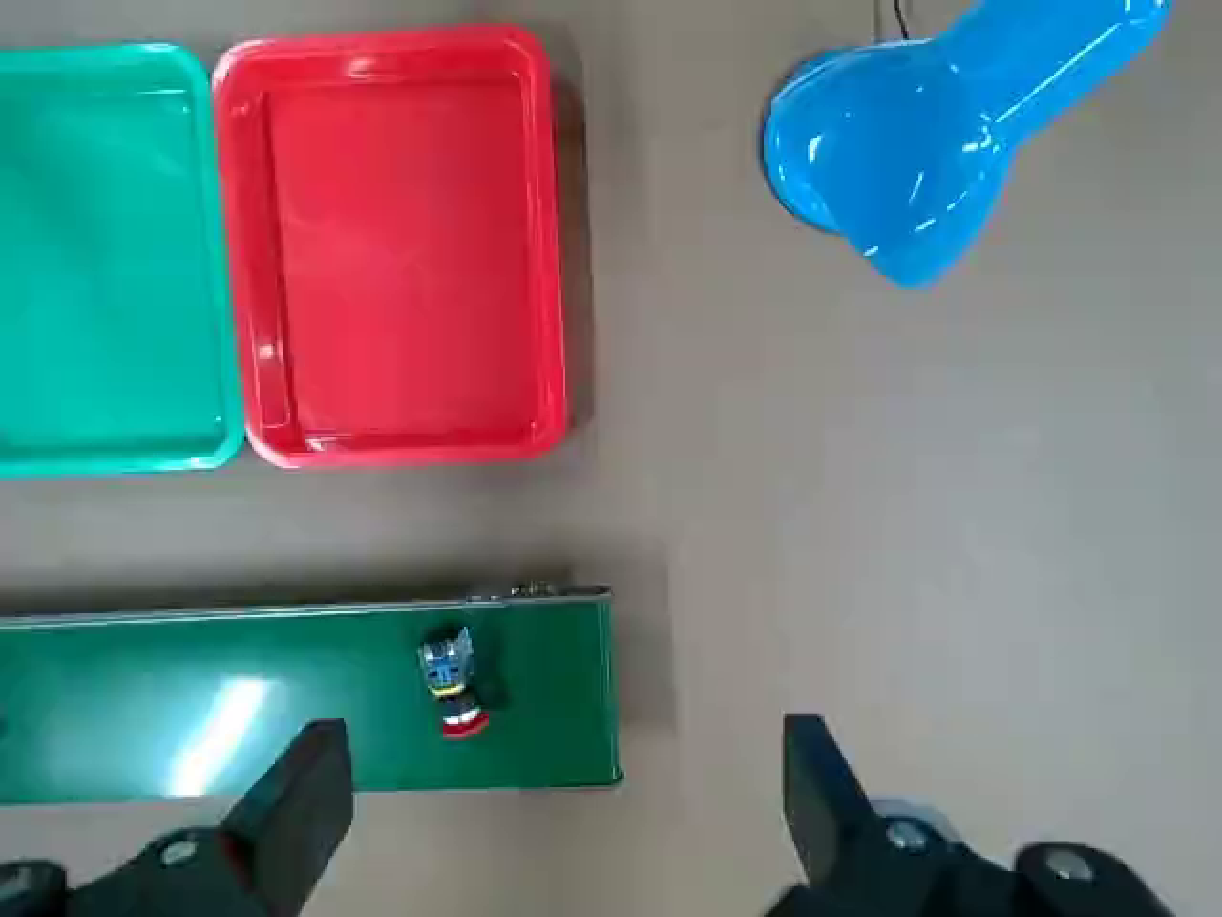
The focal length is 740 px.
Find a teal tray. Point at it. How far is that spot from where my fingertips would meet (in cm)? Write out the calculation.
Where the fingertips would meet: pixel (573, 721), depth ≈ 15.6 cm
Teal tray: pixel (117, 323), depth ≈ 62.0 cm
Forward = object depth - fingertip depth = 62.0 - 15.6 = 46.4 cm
Right of the fingertips ≈ -41.1 cm
Down from the fingertips ≈ -17.2 cm
Straight-line distance = √(forward² + right² + down²) = √(46.4² + (-41.1)² + (-17.2)²) = 64.3 cm
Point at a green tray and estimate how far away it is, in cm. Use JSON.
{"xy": [121, 705], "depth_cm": 59.8}
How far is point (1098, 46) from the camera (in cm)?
26.7
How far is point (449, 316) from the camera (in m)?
0.609
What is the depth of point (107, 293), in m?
0.617
